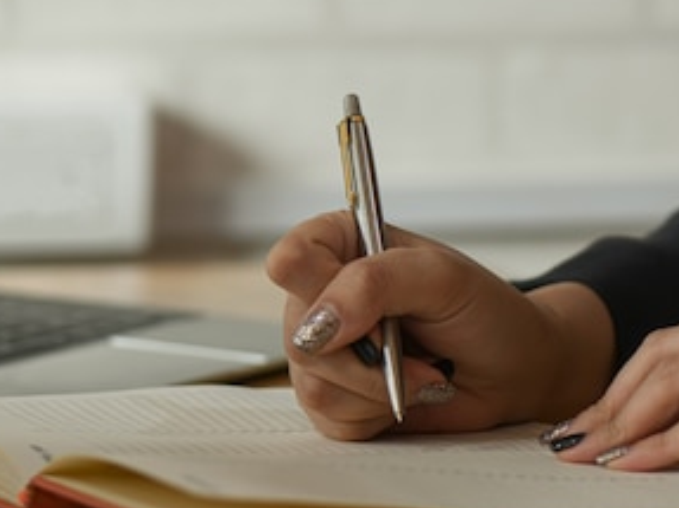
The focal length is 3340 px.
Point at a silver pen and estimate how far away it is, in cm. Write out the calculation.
Location: (370, 235)
Edges: (348, 95), (401, 421)
Apparent span = sqrt((401 - 348)^2 + (421 - 95)^2) = 330 px
Real span ≈ 12.2 cm
Distance from the camera = focal length * real span / apparent span = 3340 * 12.2 / 330 = 123.5 cm
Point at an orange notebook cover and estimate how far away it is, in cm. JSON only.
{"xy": [287, 471], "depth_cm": 109.6}
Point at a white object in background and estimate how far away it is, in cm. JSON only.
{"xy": [39, 173], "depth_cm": 193.3}
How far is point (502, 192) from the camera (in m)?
2.03
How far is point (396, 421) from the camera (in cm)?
121.2
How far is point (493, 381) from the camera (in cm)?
123.9
